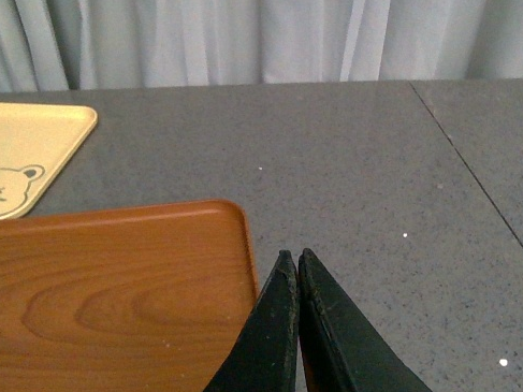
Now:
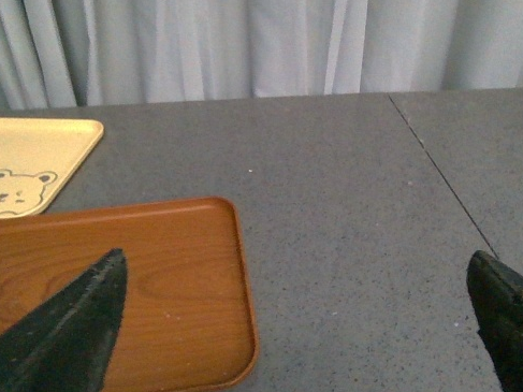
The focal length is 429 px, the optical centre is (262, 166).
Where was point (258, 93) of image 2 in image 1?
[267, 79]
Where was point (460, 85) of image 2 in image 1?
[489, 72]
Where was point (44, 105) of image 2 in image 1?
[33, 87]
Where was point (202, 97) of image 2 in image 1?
[206, 80]
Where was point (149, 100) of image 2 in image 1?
[148, 83]
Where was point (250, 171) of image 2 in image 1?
[260, 168]
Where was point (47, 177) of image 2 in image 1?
[33, 172]
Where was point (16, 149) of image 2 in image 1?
[0, 138]
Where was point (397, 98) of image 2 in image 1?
[421, 87]
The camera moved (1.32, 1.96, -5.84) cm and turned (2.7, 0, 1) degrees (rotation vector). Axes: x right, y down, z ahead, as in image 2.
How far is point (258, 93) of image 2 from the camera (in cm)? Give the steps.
Same point in image 1: (267, 79)
Lens distortion: small
Corrected for the turn = (267, 79) rotated by (-2.7, 0, -1) degrees = (266, 100)
Parallax in x = 266 − 258 = 8 px, too small to triangulate
Depth by eye ≈ 72.8 cm
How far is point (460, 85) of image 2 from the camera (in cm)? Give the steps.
Same point in image 1: (489, 72)
Lens distortion: small
Corrected for the turn = (489, 72) rotated by (-2.7, 0, -1) degrees = (485, 89)
Parallax in x = 485 − 460 = 25 px
Pixels from centre = 485 − 262 = 223 px
Depth = (focal length × move right − pixels from centre × move ahead) / parallax = (429 × 1.32 − 223 × (-5.84)) / 25 = (566.28 − (-1302.32)) / 25 = 1868.6 / 25 = 74.7 cm
